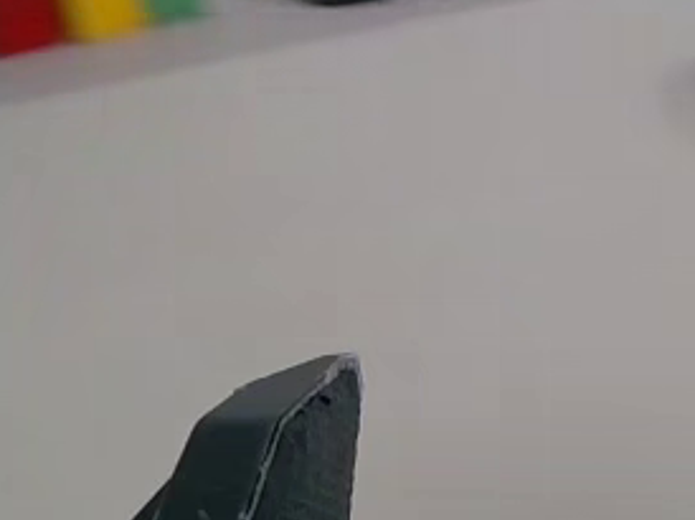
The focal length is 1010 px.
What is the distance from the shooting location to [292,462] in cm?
8.0

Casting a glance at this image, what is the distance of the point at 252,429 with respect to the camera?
0.08m

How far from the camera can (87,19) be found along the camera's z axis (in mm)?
578

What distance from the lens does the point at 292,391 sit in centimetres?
8.8
